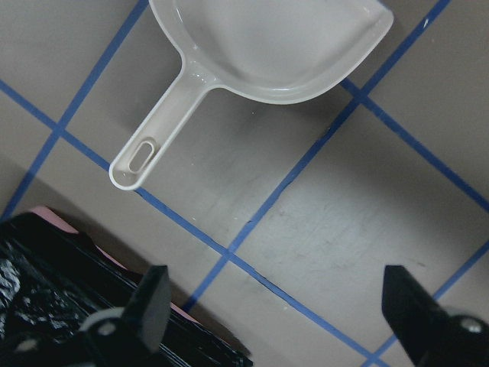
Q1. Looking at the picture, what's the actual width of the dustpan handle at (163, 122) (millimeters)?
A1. 30 millimeters.

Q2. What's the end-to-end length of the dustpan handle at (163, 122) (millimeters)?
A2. 129 millimeters.

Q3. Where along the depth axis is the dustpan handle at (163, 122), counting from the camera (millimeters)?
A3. 319 millimeters.

